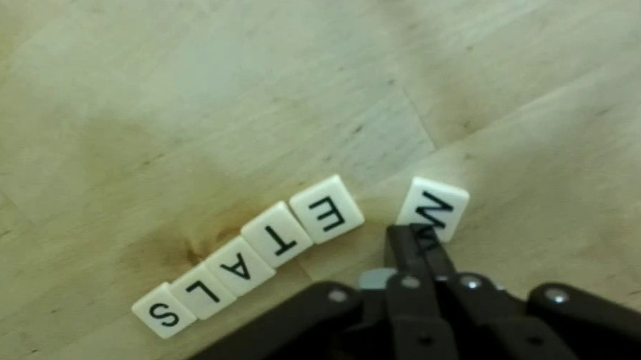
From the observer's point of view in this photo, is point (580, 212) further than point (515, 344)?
Yes

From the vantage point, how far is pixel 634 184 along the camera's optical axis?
6.39 inches

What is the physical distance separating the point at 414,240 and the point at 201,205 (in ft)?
0.239

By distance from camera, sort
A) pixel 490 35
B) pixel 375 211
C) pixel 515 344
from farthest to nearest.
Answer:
pixel 375 211 > pixel 490 35 > pixel 515 344

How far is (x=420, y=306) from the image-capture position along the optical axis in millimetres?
115

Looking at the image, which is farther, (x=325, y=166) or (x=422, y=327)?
(x=325, y=166)

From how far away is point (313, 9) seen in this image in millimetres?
149

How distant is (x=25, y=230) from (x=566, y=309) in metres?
0.176

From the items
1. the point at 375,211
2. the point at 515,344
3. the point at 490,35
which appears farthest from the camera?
the point at 375,211

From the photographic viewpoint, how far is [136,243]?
0.607 feet

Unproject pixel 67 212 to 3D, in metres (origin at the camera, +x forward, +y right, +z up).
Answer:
(0.182, -0.089, -0.012)

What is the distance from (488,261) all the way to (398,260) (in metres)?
0.049

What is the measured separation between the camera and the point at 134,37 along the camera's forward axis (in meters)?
0.155

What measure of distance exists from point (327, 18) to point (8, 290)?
159mm

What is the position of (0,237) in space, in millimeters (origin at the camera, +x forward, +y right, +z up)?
(189, -117, -21)

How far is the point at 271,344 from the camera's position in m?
0.100

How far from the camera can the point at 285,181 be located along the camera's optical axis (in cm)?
17.1

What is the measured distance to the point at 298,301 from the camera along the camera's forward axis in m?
0.116

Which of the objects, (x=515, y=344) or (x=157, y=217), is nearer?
(x=515, y=344)

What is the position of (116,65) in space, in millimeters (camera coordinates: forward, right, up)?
(159, -62, 35)

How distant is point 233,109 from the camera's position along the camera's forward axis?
16.2cm

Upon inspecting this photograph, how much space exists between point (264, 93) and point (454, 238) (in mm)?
79

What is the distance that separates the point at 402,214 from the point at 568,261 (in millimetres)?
59
